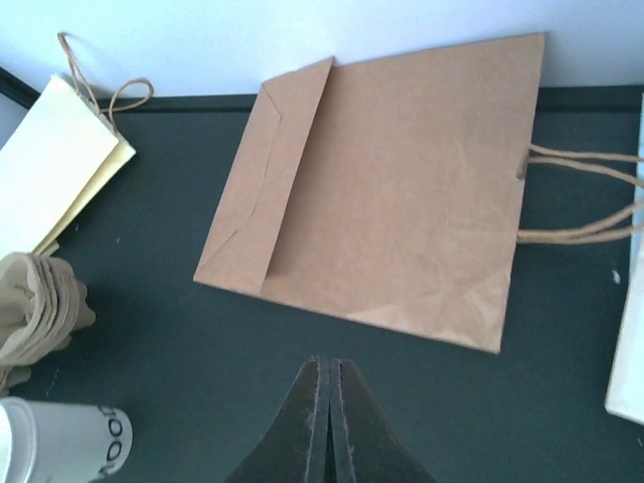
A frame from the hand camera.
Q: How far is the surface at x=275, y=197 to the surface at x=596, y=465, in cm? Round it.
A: 33 centimeters.
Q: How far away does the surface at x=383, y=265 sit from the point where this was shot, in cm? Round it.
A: 34 centimeters.
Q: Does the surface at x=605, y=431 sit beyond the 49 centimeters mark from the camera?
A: No.
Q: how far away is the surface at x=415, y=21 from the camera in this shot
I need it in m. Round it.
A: 0.34 meters.
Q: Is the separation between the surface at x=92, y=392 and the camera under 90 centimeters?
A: Yes.
